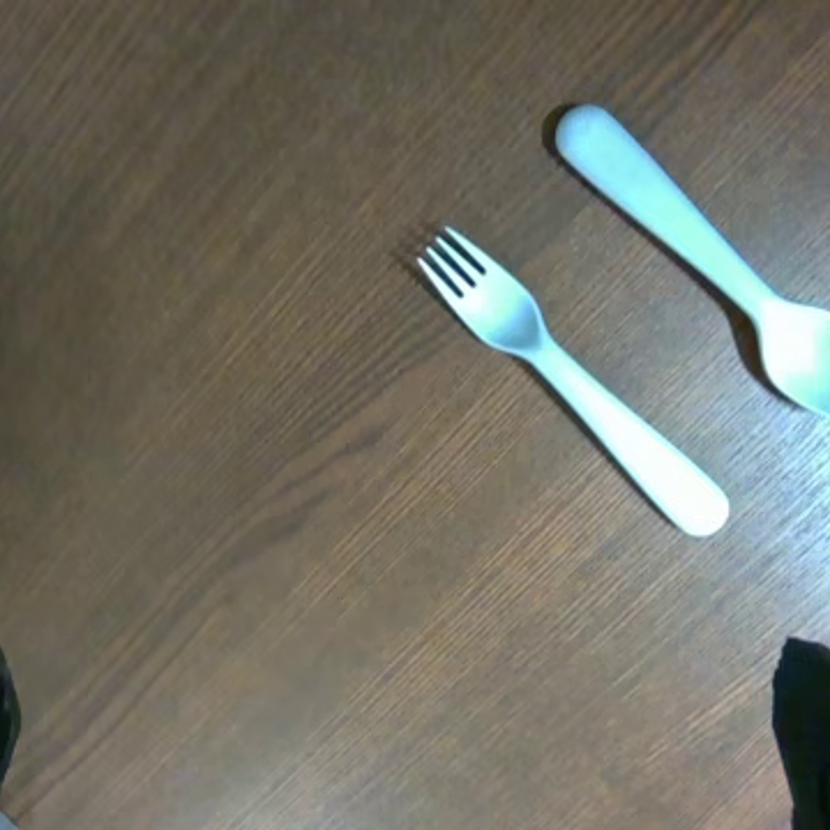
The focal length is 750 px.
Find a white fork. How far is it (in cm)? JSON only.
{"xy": [492, 303], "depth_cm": 29.2}
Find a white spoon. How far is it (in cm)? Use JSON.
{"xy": [821, 367], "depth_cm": 28.3}
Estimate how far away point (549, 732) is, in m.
0.323
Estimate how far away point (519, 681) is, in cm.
32.1
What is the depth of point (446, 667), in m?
0.322
